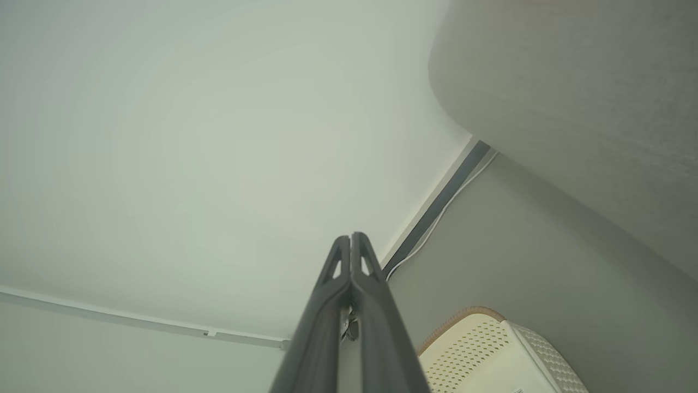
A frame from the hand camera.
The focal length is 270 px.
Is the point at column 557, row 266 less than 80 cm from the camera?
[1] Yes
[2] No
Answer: 1
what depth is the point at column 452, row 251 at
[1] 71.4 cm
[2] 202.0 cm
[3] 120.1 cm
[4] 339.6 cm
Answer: 1
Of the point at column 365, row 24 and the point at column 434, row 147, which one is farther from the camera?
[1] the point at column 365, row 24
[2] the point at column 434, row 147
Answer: 2
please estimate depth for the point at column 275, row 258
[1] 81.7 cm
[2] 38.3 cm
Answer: 1
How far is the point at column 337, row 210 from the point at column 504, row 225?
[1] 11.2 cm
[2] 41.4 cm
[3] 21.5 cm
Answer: 2
